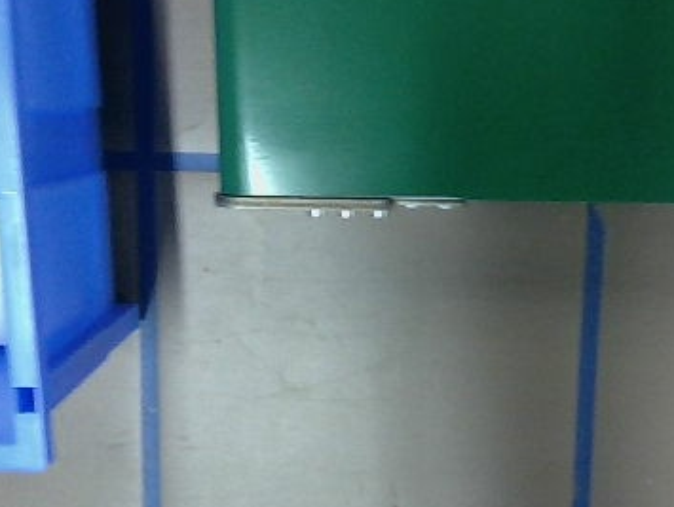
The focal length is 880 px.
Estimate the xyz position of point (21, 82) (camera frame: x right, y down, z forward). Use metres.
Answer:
(-0.117, -0.064, 0.331)

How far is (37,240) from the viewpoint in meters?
0.369

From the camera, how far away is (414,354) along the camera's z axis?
48.0 cm

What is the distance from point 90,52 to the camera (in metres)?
0.437

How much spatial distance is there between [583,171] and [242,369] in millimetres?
215

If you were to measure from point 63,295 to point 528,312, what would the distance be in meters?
0.237

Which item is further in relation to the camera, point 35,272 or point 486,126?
point 486,126

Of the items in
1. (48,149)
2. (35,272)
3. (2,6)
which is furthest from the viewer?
(48,149)

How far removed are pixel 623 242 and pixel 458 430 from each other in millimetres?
136

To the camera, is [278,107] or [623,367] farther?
[623,367]

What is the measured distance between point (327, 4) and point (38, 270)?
6.45 inches

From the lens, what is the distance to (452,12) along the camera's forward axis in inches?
15.00

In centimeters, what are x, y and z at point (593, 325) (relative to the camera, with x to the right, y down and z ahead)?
(13.9, 3.9, 47.1)

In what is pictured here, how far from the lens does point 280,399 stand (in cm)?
49.0

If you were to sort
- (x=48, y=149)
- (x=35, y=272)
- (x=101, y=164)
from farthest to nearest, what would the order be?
(x=101, y=164)
(x=48, y=149)
(x=35, y=272)

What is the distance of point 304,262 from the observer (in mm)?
474

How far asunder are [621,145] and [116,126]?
0.255 m

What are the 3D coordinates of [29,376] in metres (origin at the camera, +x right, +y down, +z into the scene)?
(-0.118, 0.047, 0.347)

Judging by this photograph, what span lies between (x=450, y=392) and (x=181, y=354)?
14.9cm

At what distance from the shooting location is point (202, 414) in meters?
0.494

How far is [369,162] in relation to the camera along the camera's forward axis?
0.394 meters

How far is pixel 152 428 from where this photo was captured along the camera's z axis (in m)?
0.497

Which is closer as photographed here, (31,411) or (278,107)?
(31,411)
